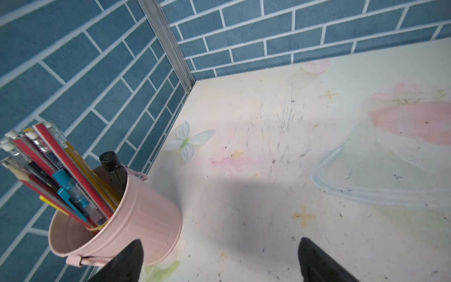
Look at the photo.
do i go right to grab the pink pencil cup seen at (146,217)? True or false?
False.

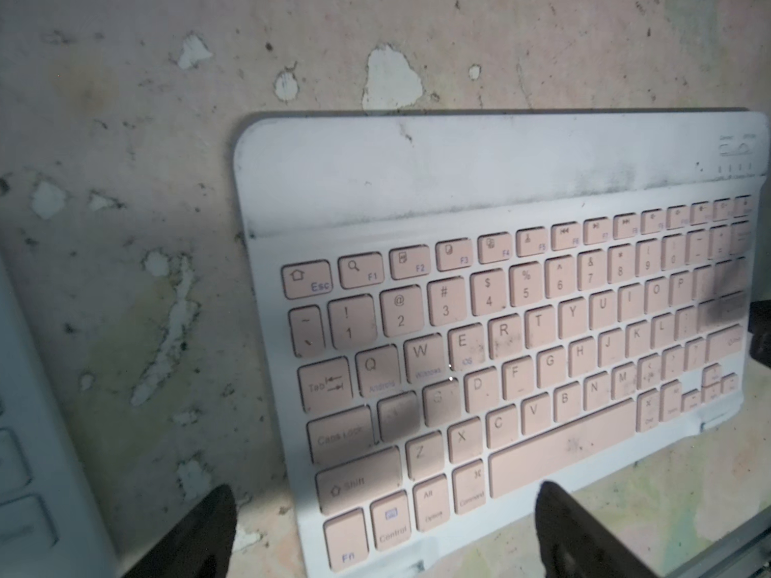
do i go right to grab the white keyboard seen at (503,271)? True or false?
True.

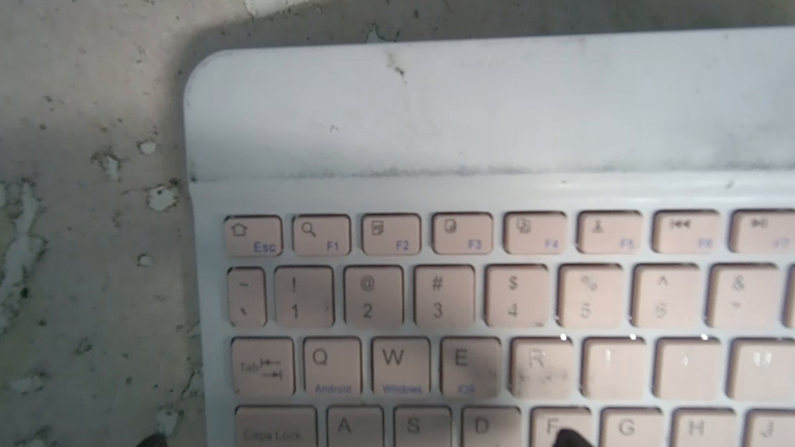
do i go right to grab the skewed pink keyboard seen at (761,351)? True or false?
True.

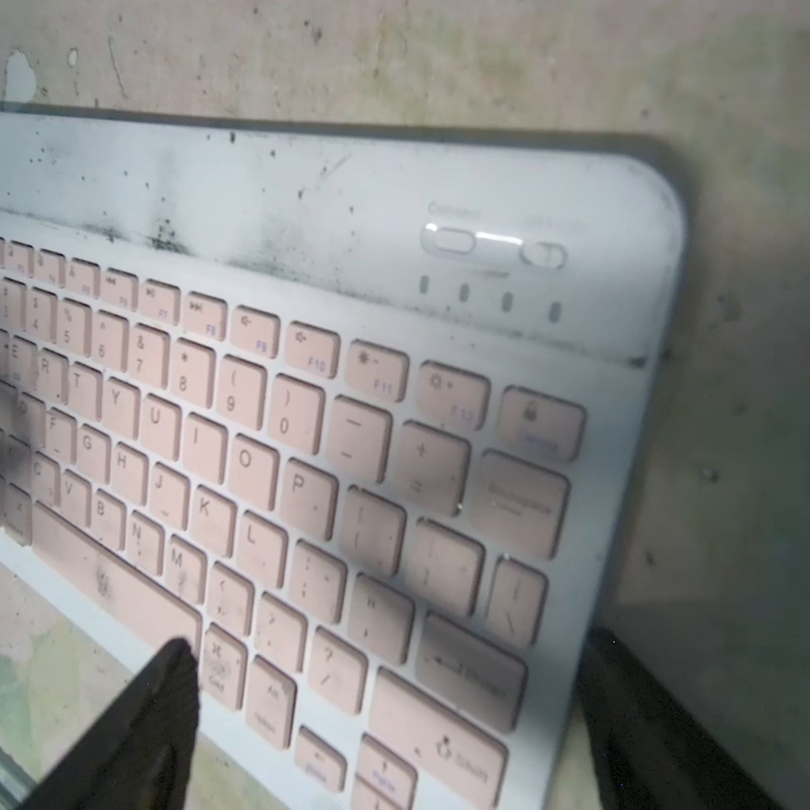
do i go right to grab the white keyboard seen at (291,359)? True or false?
False.

